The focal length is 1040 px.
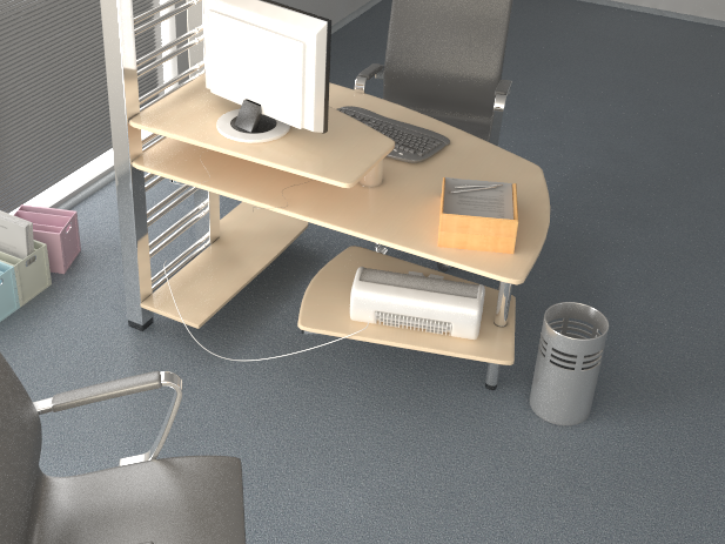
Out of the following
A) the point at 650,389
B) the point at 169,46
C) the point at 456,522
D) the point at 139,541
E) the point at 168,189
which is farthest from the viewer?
the point at 168,189

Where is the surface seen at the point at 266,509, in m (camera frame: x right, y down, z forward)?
(-0.30, 0.73, 3.23)

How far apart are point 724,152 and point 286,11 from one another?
9.96 ft

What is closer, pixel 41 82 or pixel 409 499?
pixel 409 499

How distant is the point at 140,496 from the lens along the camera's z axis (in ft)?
8.28

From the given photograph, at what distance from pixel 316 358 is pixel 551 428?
865 millimetres

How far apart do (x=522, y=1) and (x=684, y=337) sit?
12.3 feet

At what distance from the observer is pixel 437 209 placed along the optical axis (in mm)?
3341

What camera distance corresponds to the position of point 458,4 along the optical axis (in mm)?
4232

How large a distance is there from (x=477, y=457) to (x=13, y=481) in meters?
1.69

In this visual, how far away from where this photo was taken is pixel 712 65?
6353 mm

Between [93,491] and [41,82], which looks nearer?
[93,491]

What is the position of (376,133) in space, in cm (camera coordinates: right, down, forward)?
(5, -46, 342)

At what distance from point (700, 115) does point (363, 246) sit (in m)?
2.33

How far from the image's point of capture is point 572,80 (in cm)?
608

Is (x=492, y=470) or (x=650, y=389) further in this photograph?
(x=650, y=389)

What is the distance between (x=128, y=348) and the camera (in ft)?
12.6

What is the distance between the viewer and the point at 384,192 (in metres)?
3.42

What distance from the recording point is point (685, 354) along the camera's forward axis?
13.1 ft

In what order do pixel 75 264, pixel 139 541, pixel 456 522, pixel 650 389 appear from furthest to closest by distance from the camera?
pixel 75 264 > pixel 650 389 > pixel 456 522 > pixel 139 541

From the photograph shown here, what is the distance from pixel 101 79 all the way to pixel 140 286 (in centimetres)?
136

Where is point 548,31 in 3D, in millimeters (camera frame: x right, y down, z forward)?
(1186, -1545, 6719)

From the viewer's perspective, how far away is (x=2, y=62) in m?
4.09
